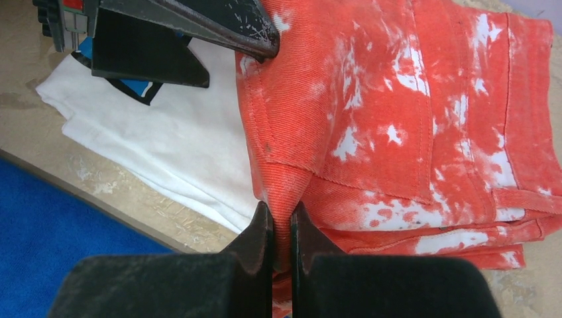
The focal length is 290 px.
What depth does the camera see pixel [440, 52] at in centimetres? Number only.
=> 22.2
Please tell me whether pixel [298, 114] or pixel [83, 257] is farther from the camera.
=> pixel [83, 257]
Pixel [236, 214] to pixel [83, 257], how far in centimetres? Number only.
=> 10.7
